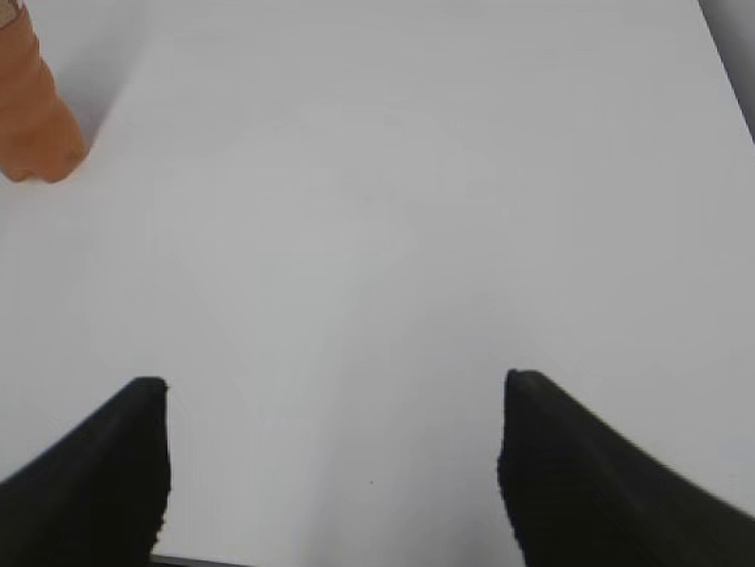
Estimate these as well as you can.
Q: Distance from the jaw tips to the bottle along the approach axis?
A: 31.9 centimetres
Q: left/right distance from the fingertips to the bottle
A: 19.8 centimetres to the left
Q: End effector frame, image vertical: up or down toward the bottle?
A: Up
